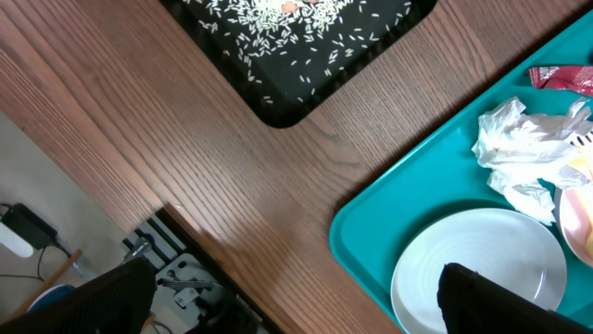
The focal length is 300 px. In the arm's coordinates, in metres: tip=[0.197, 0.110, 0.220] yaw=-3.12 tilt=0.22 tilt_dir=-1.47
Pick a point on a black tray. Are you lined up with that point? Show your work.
Black tray: pixel (274, 84)
Where the gripper would land: (301, 148)
Gap right in the picture ~ -0.027 m
Gap up in the picture ~ 0.065 m
Picture right, in the arm's axes = (cos(yaw), sin(yaw)) = (cos(-3.12), sin(-3.12)) = (-1.000, -0.022)
Picture up, in the arm's axes = (-sin(yaw), cos(yaw)) = (0.022, -1.000)
Move = gap right * picture right + gap up * picture up = -0.027 * (-1.000, -0.022) + 0.065 * (0.022, -1.000) = (0.028, -0.064) m
Goal = tip + move = (0.197, 0.110) + (0.028, -0.064) = (0.225, 0.046) m
Length of the move = sqrt(0.028**2 + (-0.064)**2) = 0.070 m
Lined up (within 0.02 m)? 0.070 >= 0.02, so no
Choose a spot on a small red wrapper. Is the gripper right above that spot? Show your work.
Small red wrapper: pixel (571, 78)
Where the gripper would land: (301, 148)
Gap right in the picture ~ 0.252 m
Gap up in the picture ~ 0.072 m
Picture right, in the arm's axes = (cos(yaw), sin(yaw)) = (cos(-3.12), sin(-3.12)) = (-1.000, -0.022)
Picture up, in the arm's axes = (-sin(yaw), cos(yaw)) = (0.022, -1.000)
Move = gap right * picture right + gap up * picture up = 0.252 * (-1.000, -0.022) + 0.072 * (0.022, -1.000) = (-0.250, -0.078) m
Goal = tip + move = (0.197, 0.110) + (-0.250, -0.078) = (-0.053, 0.032) m
Length of the move = sqrt((-0.250)**2 + (-0.078)**2) = 0.262 m
Lined up (within 0.02 m)? 0.262 >= 0.02, so no
